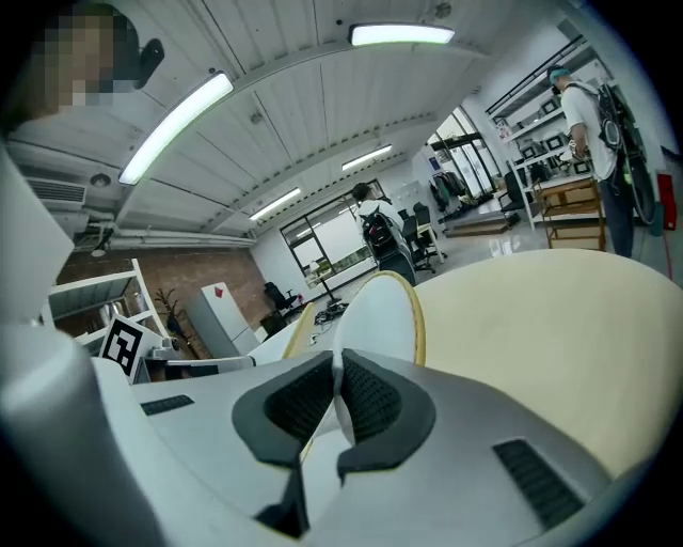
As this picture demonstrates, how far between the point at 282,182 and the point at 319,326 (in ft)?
9.166

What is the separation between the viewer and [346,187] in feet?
14.559

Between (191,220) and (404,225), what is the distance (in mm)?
3808

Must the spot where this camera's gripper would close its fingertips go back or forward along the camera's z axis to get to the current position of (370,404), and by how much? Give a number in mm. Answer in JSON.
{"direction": "back", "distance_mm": 28}

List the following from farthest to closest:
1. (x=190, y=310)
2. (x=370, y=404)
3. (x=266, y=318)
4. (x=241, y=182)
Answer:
(x=266, y=318) > (x=241, y=182) > (x=190, y=310) > (x=370, y=404)

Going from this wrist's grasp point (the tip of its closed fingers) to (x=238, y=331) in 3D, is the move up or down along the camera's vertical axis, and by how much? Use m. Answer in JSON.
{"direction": "down", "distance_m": 0.894}

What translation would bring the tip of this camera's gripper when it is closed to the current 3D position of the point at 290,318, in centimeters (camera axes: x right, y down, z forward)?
(-130.4, 130.3, 410.6)

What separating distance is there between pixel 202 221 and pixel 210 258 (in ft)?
2.666

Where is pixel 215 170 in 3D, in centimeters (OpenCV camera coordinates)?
(-174.5, -139.7, 173.0)

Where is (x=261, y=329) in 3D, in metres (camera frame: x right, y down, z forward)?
(-1.846, 1.450, 3.539)

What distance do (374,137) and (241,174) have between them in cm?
261.6

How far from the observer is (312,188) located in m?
4.156

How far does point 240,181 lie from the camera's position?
91.02 inches

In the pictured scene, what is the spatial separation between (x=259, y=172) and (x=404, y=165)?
4.133 m

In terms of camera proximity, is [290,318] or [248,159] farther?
[290,318]

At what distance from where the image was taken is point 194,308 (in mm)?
1843

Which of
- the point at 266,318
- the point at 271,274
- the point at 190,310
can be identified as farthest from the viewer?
the point at 271,274

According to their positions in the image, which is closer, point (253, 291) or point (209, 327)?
point (209, 327)

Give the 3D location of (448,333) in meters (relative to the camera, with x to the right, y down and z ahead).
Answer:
(0.290, 0.170, 0.360)

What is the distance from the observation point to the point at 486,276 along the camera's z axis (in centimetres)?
46.6

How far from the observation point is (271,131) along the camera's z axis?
5.549 feet

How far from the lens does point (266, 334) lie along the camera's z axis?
11.784ft

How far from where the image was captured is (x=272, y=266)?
4716 mm

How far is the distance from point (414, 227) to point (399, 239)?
1178 millimetres

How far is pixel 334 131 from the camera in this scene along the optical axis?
90.54 inches

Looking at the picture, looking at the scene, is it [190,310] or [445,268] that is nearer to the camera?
[190,310]

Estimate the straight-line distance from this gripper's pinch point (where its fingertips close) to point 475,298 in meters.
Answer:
0.531
